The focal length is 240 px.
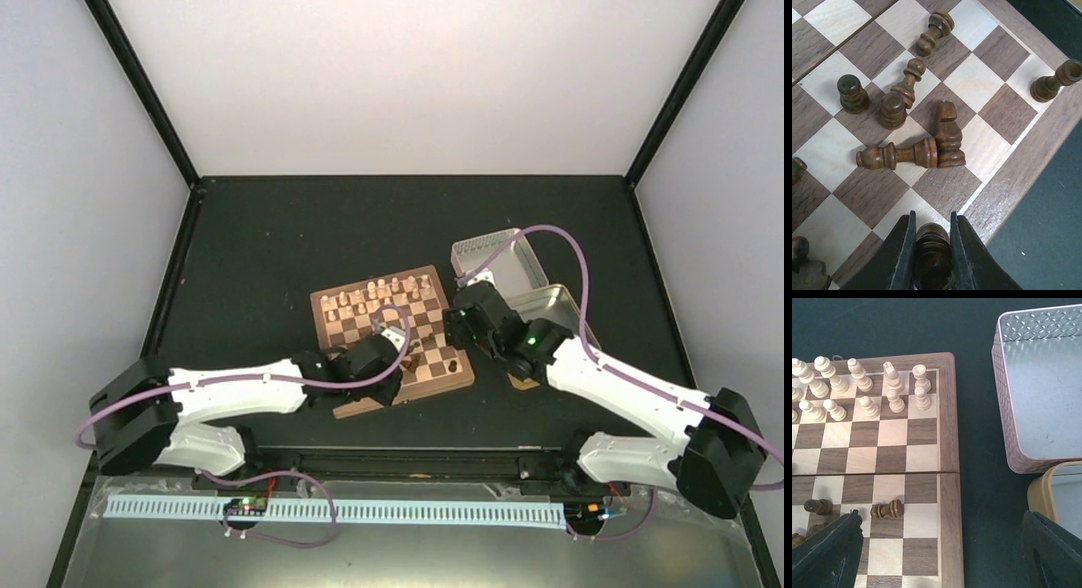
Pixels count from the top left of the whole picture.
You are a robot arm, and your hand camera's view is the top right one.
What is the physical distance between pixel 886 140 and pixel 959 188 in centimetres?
5.0

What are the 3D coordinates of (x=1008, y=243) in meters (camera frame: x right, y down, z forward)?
(0.049, 0.068, 0.162)

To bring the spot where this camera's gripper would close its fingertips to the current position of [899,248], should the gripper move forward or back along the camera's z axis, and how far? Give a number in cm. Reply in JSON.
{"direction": "back", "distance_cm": 3.1}

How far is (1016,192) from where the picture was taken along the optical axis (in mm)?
145

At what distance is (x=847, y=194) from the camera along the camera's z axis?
0.127m

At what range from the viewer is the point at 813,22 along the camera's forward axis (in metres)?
0.141

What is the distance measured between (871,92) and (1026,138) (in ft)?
0.330

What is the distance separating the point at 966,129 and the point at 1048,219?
0.091 m

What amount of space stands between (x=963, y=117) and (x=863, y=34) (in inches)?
3.16

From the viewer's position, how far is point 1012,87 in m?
0.157

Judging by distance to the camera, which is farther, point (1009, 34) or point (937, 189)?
point (1009, 34)

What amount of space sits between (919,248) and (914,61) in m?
0.101

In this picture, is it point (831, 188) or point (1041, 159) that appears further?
point (1041, 159)

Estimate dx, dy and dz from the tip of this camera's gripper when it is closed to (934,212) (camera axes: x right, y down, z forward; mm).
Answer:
(-1, 5, 38)

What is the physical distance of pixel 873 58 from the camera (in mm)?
143

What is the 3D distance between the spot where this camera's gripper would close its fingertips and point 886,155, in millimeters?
46

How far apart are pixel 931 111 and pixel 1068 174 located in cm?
11.7

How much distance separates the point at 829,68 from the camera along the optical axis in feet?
0.450

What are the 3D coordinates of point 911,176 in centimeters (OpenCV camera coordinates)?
(-1.5, 1.8, 13.5)

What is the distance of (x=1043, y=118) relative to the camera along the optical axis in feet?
0.518

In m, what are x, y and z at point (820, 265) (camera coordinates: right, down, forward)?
(-0.056, 0.058, 0.111)

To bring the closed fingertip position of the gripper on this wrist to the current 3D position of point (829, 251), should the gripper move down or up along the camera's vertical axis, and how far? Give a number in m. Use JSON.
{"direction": "down", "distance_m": 0.021}

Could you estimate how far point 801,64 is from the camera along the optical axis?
0.135 meters

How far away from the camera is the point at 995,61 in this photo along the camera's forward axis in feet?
0.520
